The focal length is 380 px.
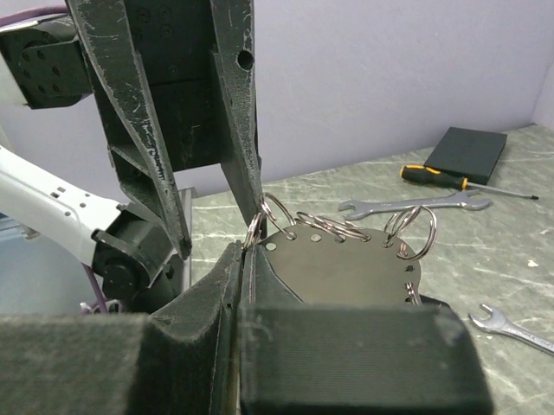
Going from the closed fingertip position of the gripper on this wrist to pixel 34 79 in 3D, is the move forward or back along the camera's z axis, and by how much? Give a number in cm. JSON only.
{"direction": "forward", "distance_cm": 11.8}

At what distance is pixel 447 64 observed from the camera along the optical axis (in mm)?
689

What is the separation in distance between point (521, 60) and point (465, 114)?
5.18 inches

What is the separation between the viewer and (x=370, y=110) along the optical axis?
70.7 centimetres

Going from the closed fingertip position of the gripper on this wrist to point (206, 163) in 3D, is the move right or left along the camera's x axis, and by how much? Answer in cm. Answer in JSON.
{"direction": "left", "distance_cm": 2.9}

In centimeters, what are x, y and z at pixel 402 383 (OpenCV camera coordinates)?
(1.0, 1.4, 3.0)

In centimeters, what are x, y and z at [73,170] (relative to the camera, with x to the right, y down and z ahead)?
(-37.2, -6.7, 66.6)

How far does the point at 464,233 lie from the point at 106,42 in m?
0.52

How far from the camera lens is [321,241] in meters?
0.15

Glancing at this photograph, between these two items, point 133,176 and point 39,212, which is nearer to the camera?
point 133,176

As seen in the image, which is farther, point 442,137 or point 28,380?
point 442,137

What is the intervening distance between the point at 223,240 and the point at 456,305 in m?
0.33

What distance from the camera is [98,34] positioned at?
14.9 centimetres

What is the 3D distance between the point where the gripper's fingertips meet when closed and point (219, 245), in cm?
44.5

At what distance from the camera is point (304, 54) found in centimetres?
62.8

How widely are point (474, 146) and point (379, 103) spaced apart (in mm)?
184

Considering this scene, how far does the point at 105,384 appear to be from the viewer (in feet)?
0.10

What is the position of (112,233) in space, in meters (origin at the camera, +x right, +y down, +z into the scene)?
(-0.175, 0.028, 0.390)

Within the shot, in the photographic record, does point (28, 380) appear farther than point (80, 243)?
No

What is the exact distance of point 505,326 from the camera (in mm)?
408

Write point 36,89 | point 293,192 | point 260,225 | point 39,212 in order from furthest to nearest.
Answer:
point 293,192 → point 39,212 → point 36,89 → point 260,225

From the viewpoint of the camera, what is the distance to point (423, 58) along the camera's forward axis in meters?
0.67

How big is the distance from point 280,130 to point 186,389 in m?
0.67

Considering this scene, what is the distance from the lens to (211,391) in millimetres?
58

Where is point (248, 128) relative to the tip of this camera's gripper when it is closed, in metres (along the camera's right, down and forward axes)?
(-0.001, -0.053, 0.015)

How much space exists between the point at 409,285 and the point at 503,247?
1.438 feet

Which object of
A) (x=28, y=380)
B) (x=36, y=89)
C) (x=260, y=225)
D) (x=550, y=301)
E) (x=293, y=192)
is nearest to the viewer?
(x=28, y=380)
